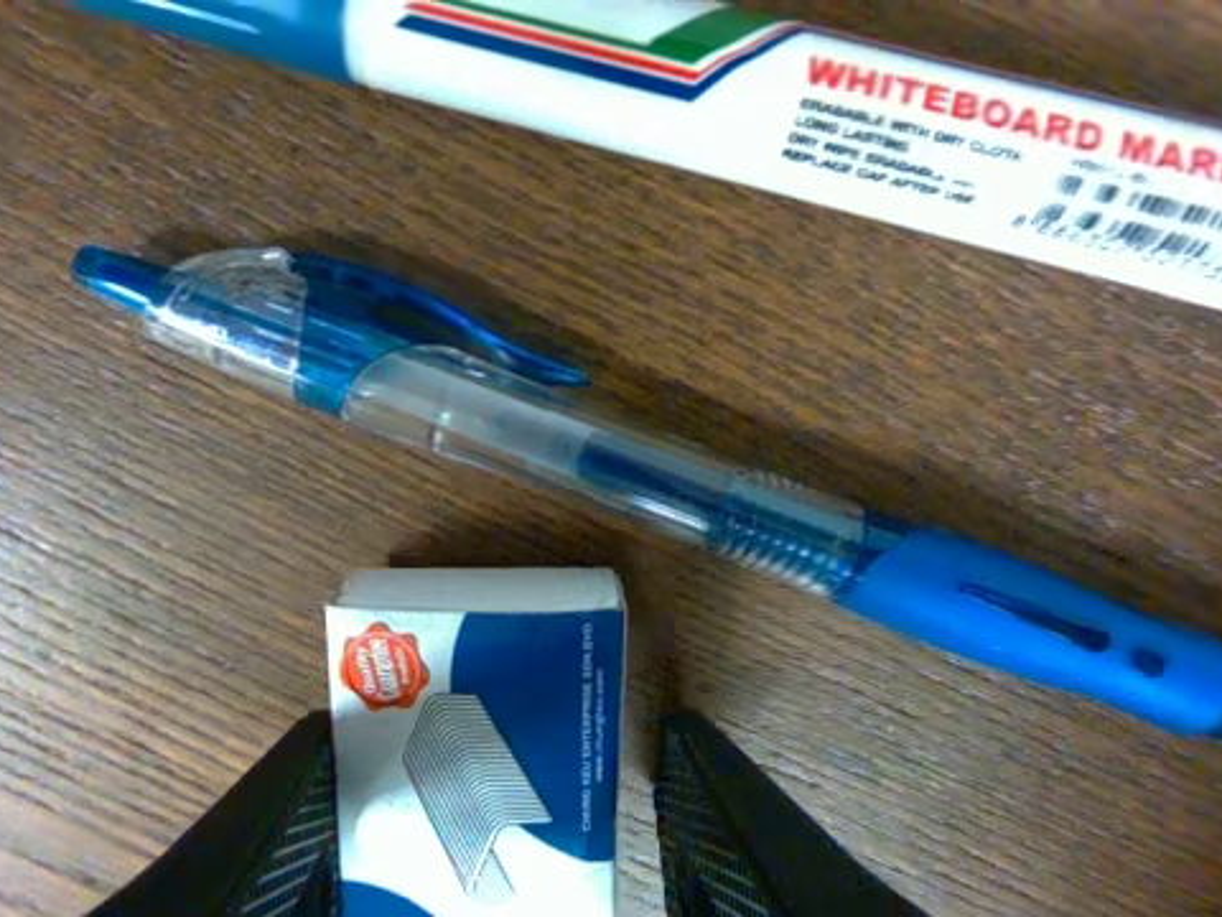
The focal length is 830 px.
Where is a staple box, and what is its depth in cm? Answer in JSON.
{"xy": [474, 727], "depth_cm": 8.3}
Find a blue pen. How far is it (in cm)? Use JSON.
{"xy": [665, 469], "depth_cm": 8.7}
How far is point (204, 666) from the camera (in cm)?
10.4
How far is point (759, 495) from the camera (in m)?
0.087
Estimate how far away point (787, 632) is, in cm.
9.8
